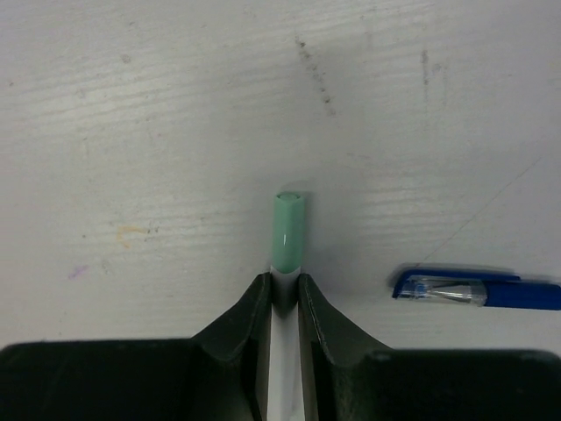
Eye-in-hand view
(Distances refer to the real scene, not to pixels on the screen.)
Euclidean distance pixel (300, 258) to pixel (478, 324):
86 millimeters.
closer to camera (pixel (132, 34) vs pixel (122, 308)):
Pixel (132, 34).
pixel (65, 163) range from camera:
143 millimeters.
